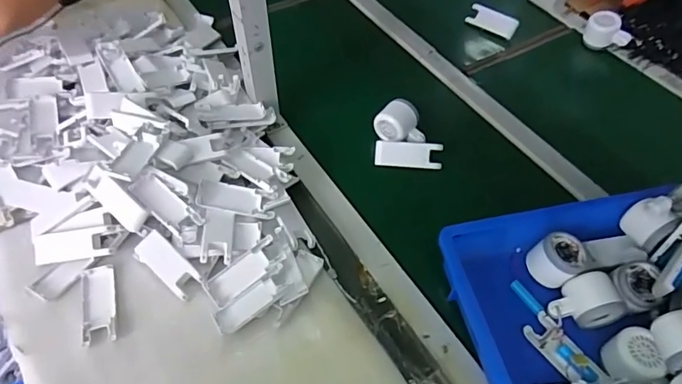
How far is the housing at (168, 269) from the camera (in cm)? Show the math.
Edges: (148, 233), (201, 283)
Real size ≈ 9.5 cm
Size in the image = sqrt((201 - 148)^2 + (283 - 233)^2) = 73 px
Focal length ≈ 480 px
Depth = focal length * real size / size in the image = 480 * 9.5 / 73 = 62.5 cm
